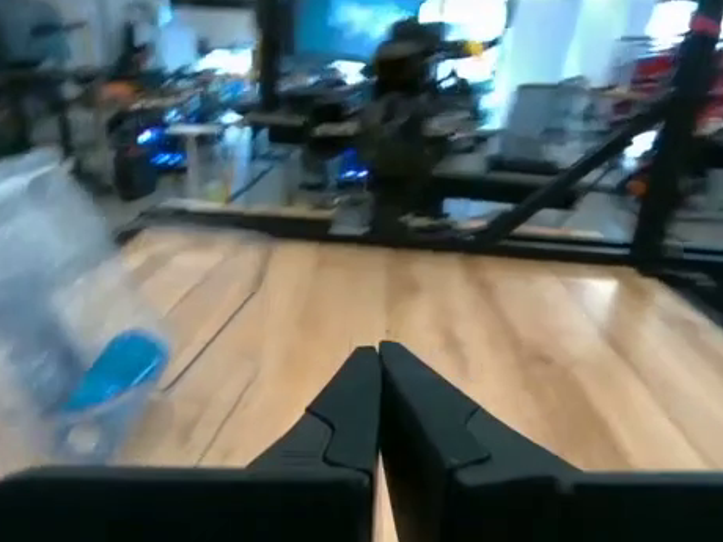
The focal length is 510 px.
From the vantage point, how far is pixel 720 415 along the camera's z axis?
15.94 inches

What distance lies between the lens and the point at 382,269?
0.64 m

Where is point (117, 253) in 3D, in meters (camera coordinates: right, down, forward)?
(-0.203, -0.014, 0.412)

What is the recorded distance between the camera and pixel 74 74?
3.57 m

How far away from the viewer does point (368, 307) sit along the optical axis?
1.788 feet

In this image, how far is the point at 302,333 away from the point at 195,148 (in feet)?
11.29

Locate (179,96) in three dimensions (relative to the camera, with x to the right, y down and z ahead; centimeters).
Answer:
(-130.6, -125.3, 360.3)

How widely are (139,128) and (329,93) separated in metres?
3.62

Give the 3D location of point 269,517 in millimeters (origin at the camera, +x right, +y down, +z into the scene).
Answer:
(-6, 17, 34)

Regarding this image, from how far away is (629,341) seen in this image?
51.1cm

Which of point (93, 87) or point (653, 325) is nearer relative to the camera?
point (653, 325)

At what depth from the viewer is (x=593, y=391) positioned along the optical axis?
1.394 ft

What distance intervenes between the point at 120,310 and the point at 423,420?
377 mm

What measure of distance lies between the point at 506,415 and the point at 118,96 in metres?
4.09

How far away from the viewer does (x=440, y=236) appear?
0.73 m

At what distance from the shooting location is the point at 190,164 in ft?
11.85

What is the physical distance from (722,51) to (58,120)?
4.09 m

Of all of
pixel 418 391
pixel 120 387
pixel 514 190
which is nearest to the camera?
pixel 418 391

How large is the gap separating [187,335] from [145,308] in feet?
0.19

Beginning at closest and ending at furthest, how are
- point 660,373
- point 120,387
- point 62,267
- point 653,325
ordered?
1. point 120,387
2. point 62,267
3. point 660,373
4. point 653,325

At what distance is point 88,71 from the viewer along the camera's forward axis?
11.852ft

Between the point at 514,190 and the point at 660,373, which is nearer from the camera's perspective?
the point at 660,373

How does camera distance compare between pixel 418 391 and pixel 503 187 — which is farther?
pixel 503 187
